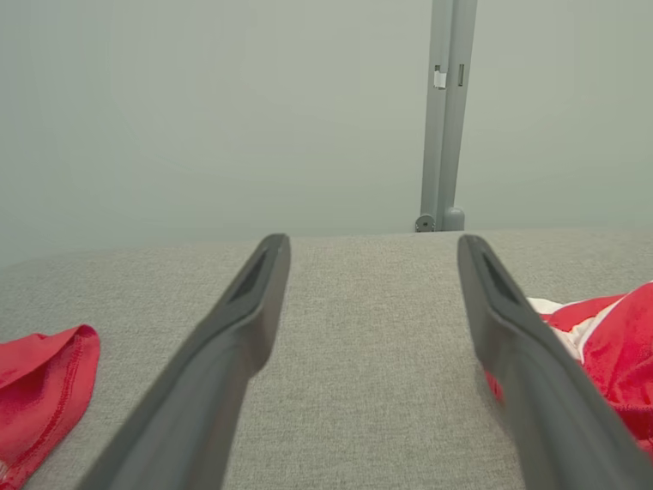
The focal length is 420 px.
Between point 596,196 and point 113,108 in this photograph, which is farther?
point 596,196

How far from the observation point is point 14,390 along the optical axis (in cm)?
25.8

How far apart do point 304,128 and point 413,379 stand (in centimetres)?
50.7

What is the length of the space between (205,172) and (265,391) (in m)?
0.526

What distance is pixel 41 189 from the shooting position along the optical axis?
2.425 feet

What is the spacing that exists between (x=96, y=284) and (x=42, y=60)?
0.447 m

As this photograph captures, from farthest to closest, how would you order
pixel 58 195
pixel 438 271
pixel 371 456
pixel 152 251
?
pixel 58 195
pixel 152 251
pixel 438 271
pixel 371 456

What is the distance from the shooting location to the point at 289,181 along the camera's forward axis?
0.730m

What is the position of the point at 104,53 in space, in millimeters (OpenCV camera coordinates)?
(-329, -285, 630)

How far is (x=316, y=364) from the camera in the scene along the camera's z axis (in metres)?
0.287

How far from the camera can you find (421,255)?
1.345 ft

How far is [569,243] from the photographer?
0.420 metres

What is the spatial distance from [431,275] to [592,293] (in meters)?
0.134

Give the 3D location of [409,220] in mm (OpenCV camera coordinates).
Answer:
(156, -47, 767)

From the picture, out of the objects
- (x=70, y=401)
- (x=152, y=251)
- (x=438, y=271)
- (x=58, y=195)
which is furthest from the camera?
(x=58, y=195)

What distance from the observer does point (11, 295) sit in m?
0.397

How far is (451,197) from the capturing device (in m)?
0.760

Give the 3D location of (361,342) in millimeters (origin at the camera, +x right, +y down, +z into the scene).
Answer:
(26, 70, 303)

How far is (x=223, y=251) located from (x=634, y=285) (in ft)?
1.265

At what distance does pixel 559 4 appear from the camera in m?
0.595

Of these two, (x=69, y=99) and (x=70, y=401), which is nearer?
(x=70, y=401)

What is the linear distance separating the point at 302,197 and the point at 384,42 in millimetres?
289

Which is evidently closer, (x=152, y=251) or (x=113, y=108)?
(x=152, y=251)
